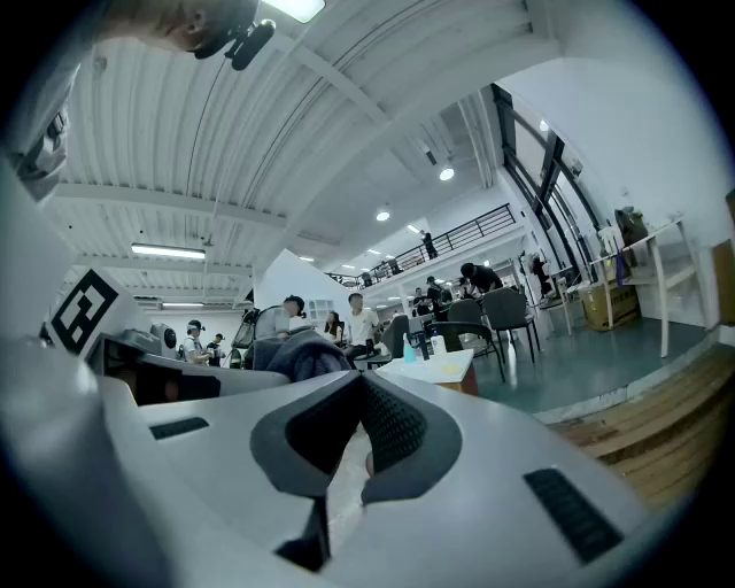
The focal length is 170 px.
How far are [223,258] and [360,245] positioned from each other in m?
4.765

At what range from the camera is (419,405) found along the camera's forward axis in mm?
67

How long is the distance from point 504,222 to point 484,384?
5723mm

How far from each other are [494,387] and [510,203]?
233.77 inches

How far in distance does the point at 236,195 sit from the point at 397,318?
240.1 cm

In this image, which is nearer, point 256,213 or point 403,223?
point 256,213

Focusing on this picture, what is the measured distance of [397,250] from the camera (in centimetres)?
712.2

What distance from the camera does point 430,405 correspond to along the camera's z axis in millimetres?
65

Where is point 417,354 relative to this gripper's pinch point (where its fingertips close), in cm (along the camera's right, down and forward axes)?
(39.8, 42.8, 106.6)

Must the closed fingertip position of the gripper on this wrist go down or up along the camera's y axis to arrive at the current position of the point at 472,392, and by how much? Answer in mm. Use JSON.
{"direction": "down", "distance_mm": 504}

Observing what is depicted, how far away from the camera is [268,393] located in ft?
0.218

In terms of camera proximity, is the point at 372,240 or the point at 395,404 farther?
the point at 372,240

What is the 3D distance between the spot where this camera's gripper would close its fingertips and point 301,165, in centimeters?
221.6

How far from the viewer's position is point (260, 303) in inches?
130.44

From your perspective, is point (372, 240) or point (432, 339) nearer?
point (432, 339)

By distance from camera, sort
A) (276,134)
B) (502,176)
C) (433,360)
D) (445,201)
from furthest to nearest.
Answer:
(445,201) → (502,176) → (276,134) → (433,360)

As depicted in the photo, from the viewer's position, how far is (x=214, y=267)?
2.904 m

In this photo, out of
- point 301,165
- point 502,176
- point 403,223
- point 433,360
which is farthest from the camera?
point 403,223

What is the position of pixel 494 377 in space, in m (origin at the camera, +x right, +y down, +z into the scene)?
(1.236, 0.845, 1.296)

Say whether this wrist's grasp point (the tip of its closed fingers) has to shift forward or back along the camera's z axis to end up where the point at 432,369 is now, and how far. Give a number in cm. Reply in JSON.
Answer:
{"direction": "forward", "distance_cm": 73.8}

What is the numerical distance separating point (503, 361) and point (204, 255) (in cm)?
419.6

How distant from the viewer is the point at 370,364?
1.832m

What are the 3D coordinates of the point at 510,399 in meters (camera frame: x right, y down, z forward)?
(1.040, 0.788, 0.877)

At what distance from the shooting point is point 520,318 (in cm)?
130.5

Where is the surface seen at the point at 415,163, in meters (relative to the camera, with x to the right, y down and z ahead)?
(1.445, -3.448, 4.109)

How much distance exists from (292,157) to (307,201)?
21.98 inches

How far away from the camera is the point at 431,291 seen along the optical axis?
3759 mm
